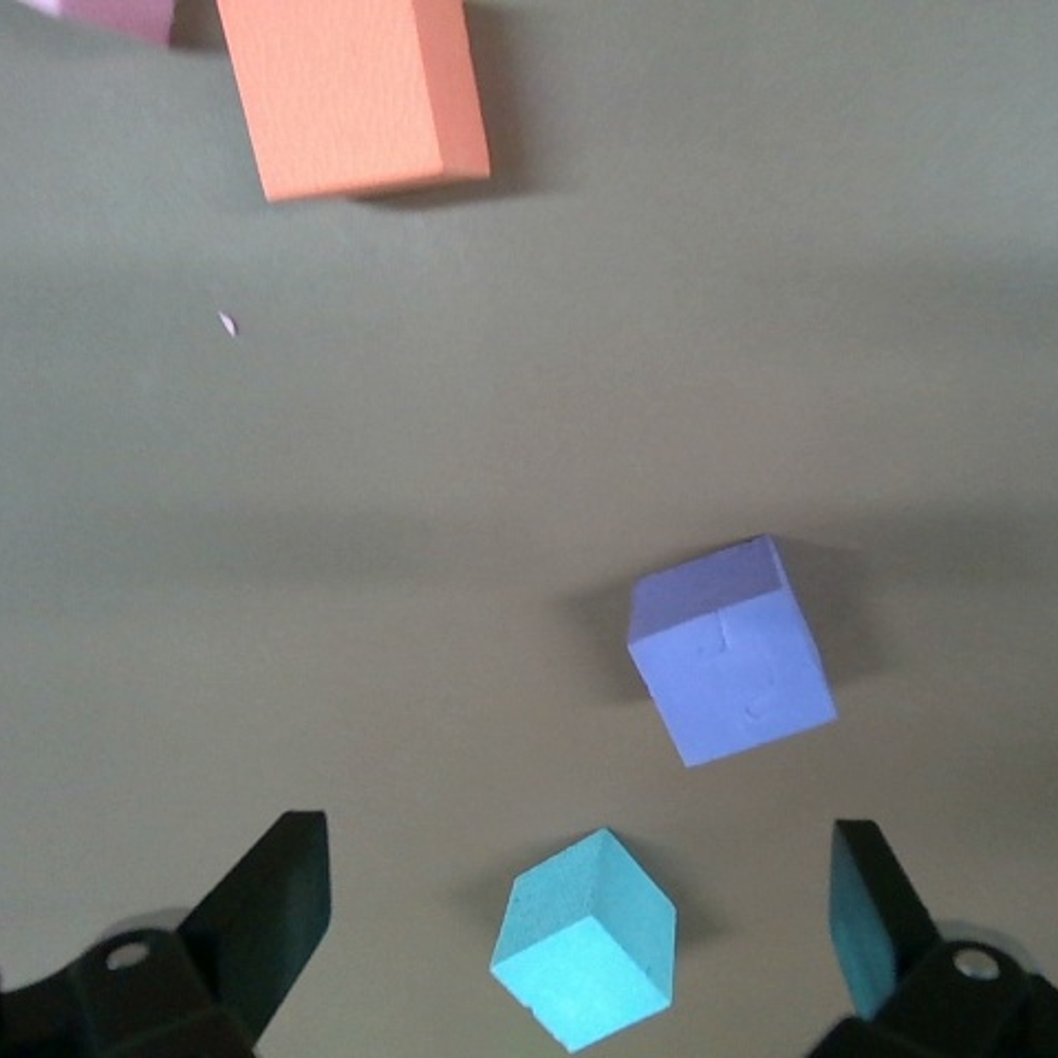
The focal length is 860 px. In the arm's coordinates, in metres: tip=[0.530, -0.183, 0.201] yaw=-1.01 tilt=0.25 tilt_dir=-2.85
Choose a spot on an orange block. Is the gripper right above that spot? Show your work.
Orange block: at (360, 104)
Spot straight below the gripper: (642, 527)
Gap right in the image ≈ -0.080 m
Gap up in the image ≈ 0.155 m
Image right, in the arm's axes = (cos(yaw), sin(yaw)) = (cos(-1.01), sin(-1.01)) = (0.532, -0.847)
Image up, in the arm's axes = (-sin(yaw), cos(yaw)) = (0.847, 0.532)
Move = gap right · image right + gap up · image up = -0.080 · (0.532, -0.847) + 0.155 · (0.847, 0.532) = (0.089, 0.150) m
Target = tip + move = (0.530, -0.183) + (0.089, 0.150) = (0.619, -0.033) m
Distance to move = √(0.089² + 0.150²) = 0.174 m
Lined up (within 0.02 m)? 0.174 ≥ 0.02, so no
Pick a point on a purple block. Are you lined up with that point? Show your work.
Purple block: at (724, 651)
Spot straight below the gripper: (642, 527)
Gap right in the image ≈ 0.032 m
Gap up in the image ≈ -0.026 m
Image right, in the arm's axes = (cos(yaw), sin(yaw)) = (cos(-1.01), sin(-1.01)) = (0.532, -0.847)
Image up, in the arm's axes = (-sin(yaw), cos(yaw)) = (0.847, 0.532)
Move = gap right · image right + gap up · image up = 0.032 · (0.532, -0.847) + (-0.026) · (0.847, 0.532) = (-0.005, -0.041) m
Target = tip + move = (0.530, -0.183) + (-0.005, -0.041) = (0.525, -0.224) m
Distance to move = √((-0.005)² + (-0.041)²) = 0.041 m
Lined up (within 0.02 m)? 0.041 ≥ 0.02, so no
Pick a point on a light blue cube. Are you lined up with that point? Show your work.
Light blue cube: at (587, 946)
Spot straight below the gripper: (642, 527)
Gap right in the image ≈ -0.025 m
Gap up in the image ≈ -0.175 m
Image right, in the arm's axes = (cos(yaw), sin(yaw)) = (cos(-1.01), sin(-1.01)) = (0.532, -0.847)
Image up, in the arm's axes = (-sin(yaw), cos(yaw)) = (0.847, 0.532)
Move = gap right · image right + gap up · image up = -0.025 · (0.532, -0.847) + (-0.175) · (0.847, 0.532) = (-0.162, -0.072) m
Target = tip + move = (0.530, -0.183) + (-0.162, -0.072) = (0.368, -0.255) m
Distance to move = √((-0.162)² + (-0.072)²) = 0.177 m
Lined up (within 0.02 m)? 0.177 ≥ 0.02, so no
